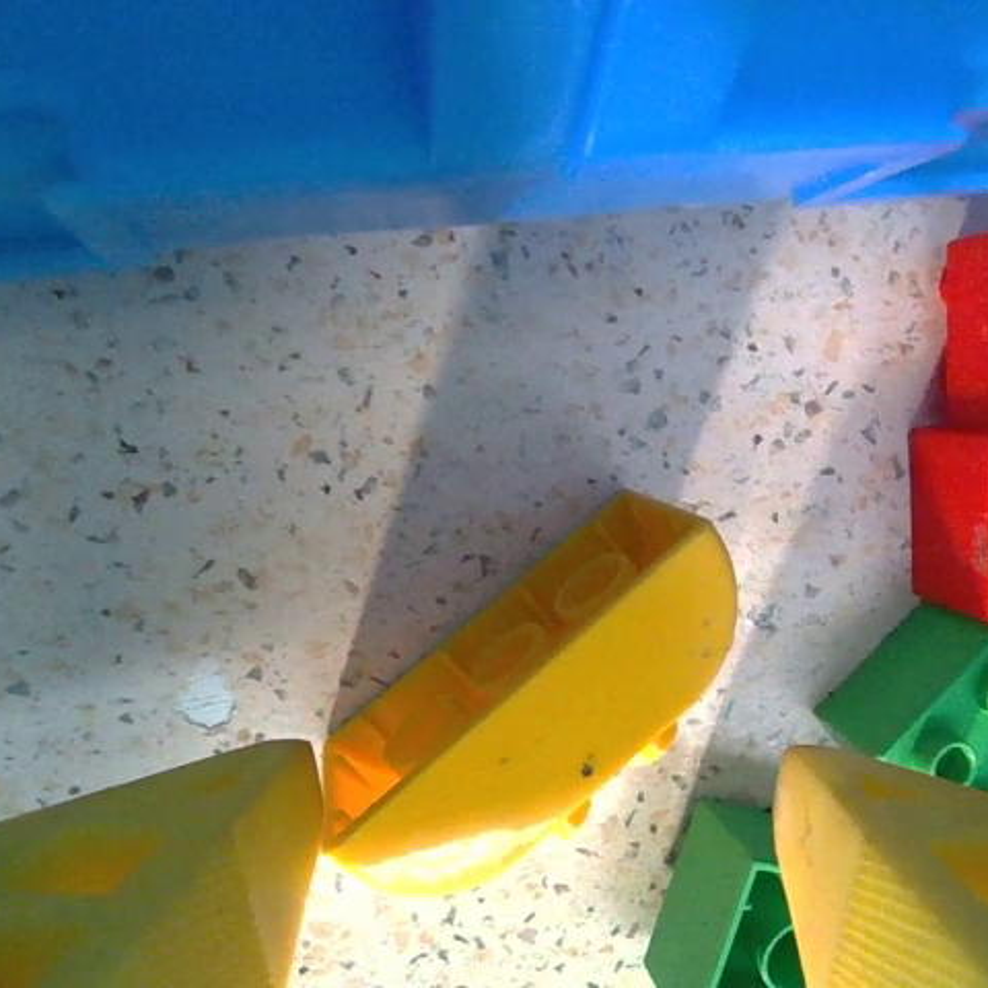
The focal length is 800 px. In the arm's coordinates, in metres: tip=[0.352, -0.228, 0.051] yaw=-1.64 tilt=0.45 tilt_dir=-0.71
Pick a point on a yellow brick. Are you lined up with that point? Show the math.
Yellow brick: pixel (546, 711)
Going straight down, the gripper lands at: (531, 762)
Error right in the image ≈ 0.002 m
Error up in the image ≈ 0.006 m
Image right, in the arm's axes = (cos(yaw), sin(yaw)) = (cos(-1.64), sin(-1.64)) = (-0.069, -0.998)
Image up, in the arm's axes = (-sin(yaw), cos(yaw)) = (0.998, -0.069)
Move = error right * image right + error up * image up = 0.002 * (-0.069, -0.998) + 0.006 * (0.998, -0.069) = (0.006, -0.002) m
Goal = tip + move = (0.352, -0.228) + (0.006, -0.002) = (0.358, -0.230) m
Distance to move = sqrt(0.006^2 + (-0.002)^2) = 0.006 m
Lined up (within 0.02 m)? 0.006 < 0.02, so yes
